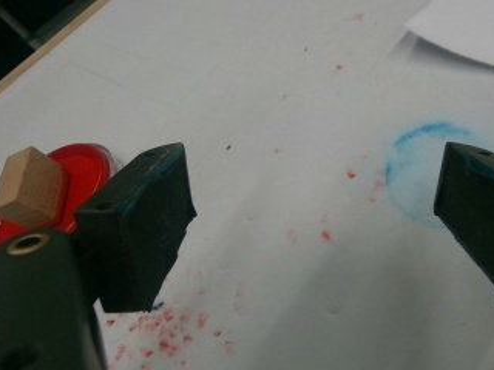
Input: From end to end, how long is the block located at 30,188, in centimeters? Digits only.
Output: 3.8
